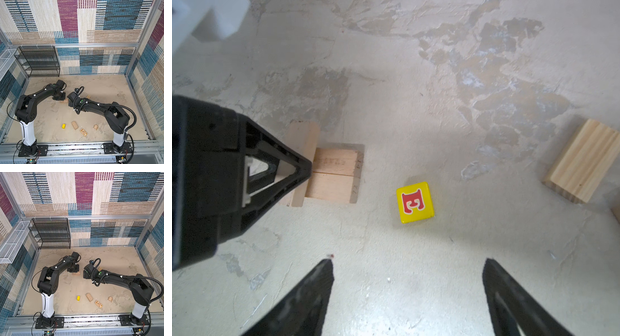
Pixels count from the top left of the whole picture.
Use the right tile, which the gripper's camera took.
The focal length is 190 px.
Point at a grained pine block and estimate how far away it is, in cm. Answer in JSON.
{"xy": [584, 159], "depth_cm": 14.9}
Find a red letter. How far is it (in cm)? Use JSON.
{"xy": [415, 202], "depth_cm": 16.2}
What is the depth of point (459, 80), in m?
0.20
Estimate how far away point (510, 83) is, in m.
0.19
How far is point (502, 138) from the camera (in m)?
0.18
